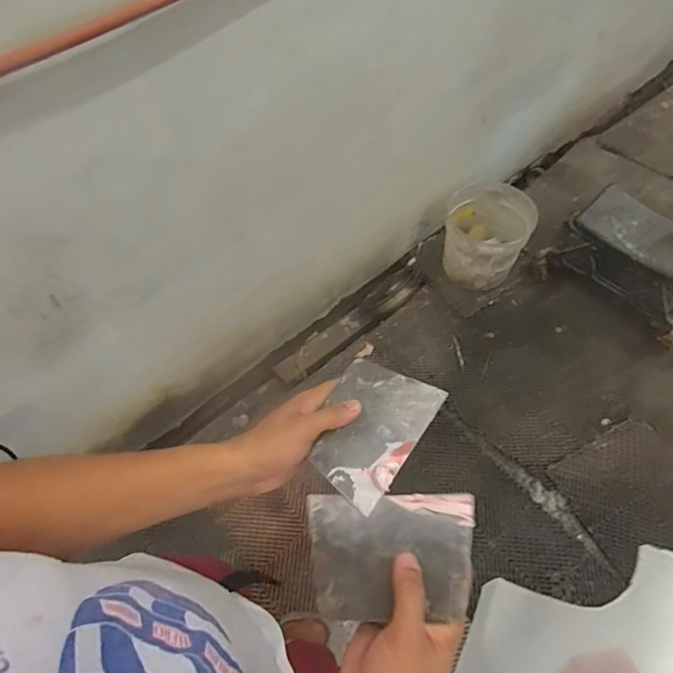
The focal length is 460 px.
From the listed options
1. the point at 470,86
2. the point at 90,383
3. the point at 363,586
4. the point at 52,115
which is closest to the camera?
the point at 363,586

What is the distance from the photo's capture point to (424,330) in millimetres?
1825

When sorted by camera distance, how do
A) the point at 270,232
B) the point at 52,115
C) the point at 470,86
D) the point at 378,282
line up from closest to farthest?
the point at 52,115, the point at 270,232, the point at 470,86, the point at 378,282

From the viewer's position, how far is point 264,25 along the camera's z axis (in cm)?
84.6

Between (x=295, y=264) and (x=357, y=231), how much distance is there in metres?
0.24

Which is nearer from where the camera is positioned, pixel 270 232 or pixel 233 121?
pixel 233 121

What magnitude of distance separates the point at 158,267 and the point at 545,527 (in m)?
1.34

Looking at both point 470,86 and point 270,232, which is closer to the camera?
point 270,232

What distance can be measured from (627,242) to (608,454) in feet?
2.36

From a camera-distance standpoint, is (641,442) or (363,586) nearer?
(363,586)

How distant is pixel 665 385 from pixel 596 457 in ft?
1.14

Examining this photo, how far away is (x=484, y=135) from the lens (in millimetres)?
1717

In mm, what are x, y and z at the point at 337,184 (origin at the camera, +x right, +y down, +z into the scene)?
(3, -425, 1299)

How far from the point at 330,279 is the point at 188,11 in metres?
0.98

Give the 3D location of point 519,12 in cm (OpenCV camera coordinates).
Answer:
(53.5, -94.7, 135.3)

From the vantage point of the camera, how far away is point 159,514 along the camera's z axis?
16.74 inches

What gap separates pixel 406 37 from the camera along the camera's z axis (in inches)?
44.54

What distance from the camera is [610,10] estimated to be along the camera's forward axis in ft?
5.39

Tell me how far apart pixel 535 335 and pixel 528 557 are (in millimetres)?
774

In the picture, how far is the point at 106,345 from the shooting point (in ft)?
3.62

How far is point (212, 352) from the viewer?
1517 millimetres

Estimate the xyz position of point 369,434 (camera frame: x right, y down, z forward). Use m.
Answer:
(0.032, 0.096, 0.456)

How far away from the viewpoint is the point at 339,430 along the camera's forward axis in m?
0.46
